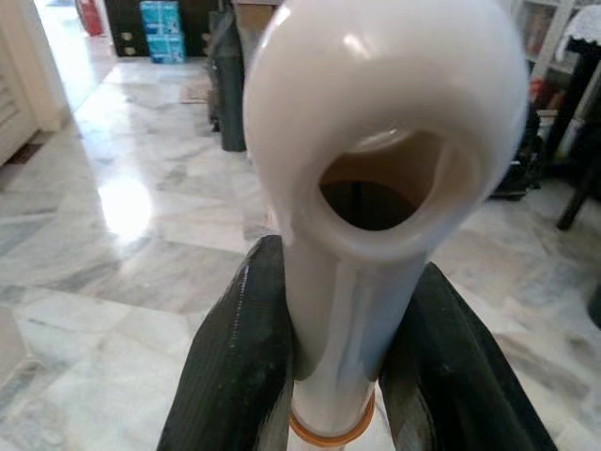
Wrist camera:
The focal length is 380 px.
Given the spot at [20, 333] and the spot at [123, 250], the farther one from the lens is the spot at [123, 250].
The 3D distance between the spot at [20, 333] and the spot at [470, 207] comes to 1260 mm.
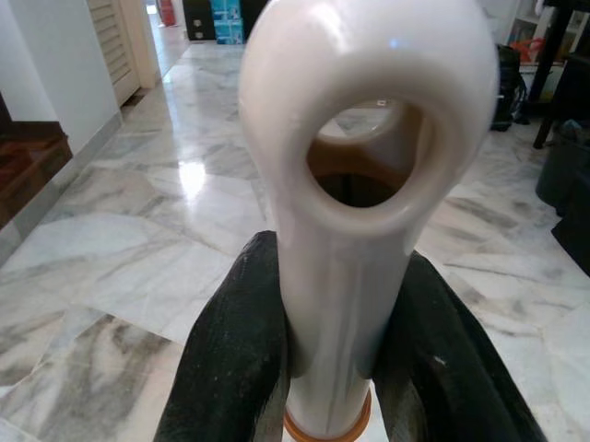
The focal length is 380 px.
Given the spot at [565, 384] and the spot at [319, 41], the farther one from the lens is the spot at [565, 384].
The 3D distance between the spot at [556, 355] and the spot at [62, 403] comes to 1187 mm.
